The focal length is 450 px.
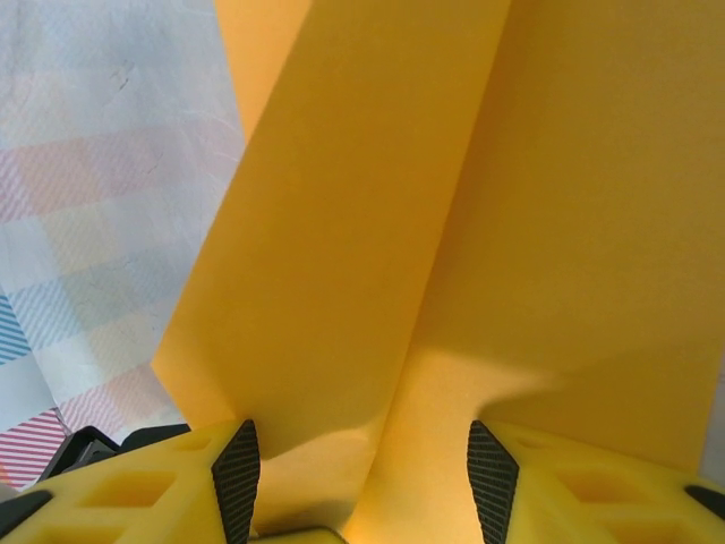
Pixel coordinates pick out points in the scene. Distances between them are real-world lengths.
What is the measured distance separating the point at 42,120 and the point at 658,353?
0.256m

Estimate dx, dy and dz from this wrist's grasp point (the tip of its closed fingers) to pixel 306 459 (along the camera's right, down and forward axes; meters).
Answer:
(-0.013, 0.006, 0.005)

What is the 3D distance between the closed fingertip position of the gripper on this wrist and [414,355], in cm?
2.1

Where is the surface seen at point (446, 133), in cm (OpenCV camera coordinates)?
(1.4, -2.2, 7.0)

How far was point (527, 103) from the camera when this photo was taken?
64mm

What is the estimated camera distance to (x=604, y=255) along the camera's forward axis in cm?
6.4

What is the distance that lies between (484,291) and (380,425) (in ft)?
0.125

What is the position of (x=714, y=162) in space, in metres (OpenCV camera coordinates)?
(0.042, -0.013, 0.052)

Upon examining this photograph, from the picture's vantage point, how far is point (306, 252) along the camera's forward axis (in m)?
0.080

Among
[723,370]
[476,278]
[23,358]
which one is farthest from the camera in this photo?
[23,358]

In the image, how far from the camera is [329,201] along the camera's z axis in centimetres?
7.7

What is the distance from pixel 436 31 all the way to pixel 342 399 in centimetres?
6.8

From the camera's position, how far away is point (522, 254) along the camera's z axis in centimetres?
7.2

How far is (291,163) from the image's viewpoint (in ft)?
0.246

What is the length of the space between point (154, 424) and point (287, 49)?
25.2 centimetres

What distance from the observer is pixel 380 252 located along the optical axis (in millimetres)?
80

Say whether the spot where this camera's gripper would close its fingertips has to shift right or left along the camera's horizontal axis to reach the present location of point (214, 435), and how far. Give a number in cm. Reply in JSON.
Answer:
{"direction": "left", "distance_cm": 2.8}

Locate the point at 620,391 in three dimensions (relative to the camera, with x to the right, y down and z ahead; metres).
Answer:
(0.041, 0.018, 0.069)

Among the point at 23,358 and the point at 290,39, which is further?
the point at 23,358

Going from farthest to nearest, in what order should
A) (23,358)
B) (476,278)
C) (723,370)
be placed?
(23,358)
(476,278)
(723,370)

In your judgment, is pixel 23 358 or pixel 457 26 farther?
pixel 23 358

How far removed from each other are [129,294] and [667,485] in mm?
216

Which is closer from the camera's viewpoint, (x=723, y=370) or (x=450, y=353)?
(x=723, y=370)

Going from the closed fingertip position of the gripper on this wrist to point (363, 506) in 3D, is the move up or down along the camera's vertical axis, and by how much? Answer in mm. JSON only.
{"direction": "down", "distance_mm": 35}

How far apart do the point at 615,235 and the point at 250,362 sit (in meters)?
0.065

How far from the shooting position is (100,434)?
0.165 meters

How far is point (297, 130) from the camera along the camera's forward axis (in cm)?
7.3
